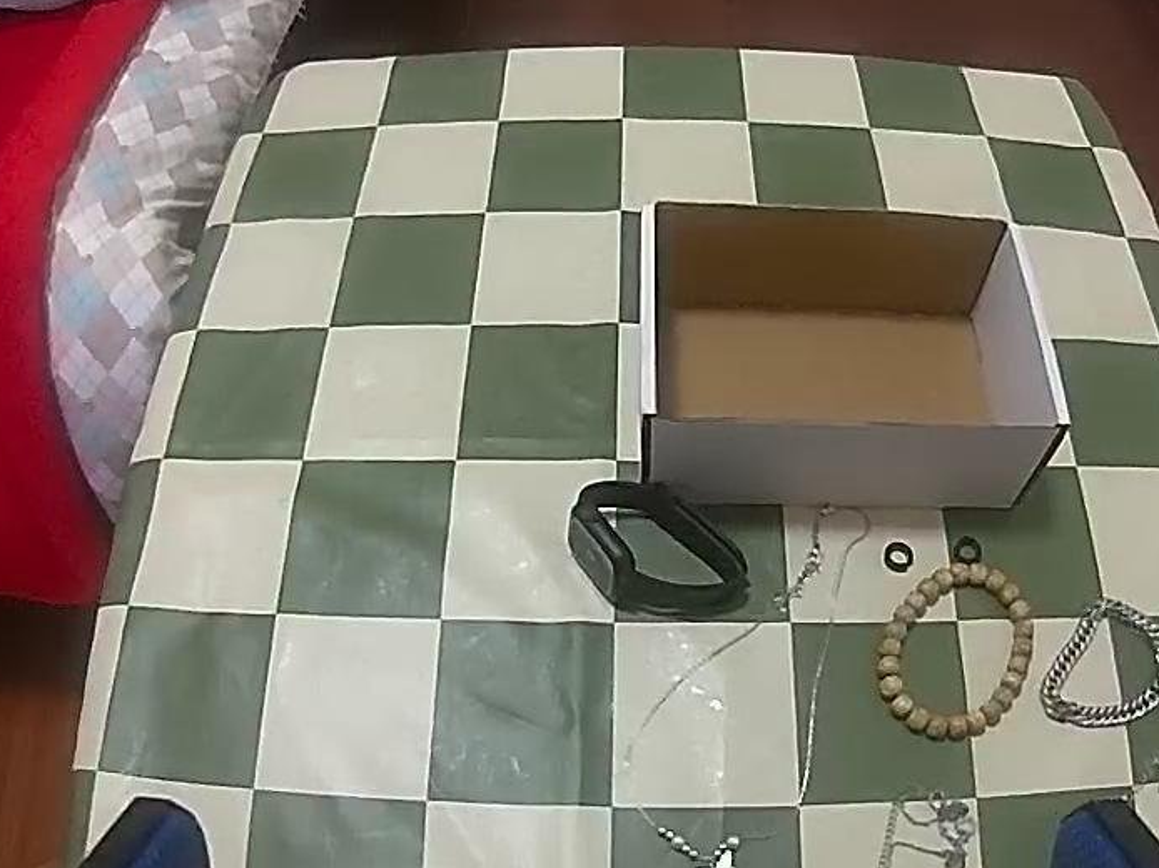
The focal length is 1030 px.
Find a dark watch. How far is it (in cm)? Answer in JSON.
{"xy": [602, 551], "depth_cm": 42.6}
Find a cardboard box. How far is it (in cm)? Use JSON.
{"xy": [825, 356], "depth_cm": 50.9}
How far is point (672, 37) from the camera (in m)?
1.332
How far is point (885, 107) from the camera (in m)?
0.604
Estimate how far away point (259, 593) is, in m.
0.448
